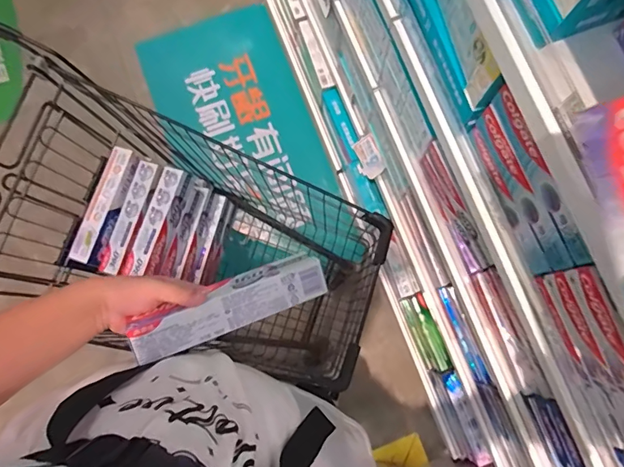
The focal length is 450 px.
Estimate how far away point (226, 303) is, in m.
0.503
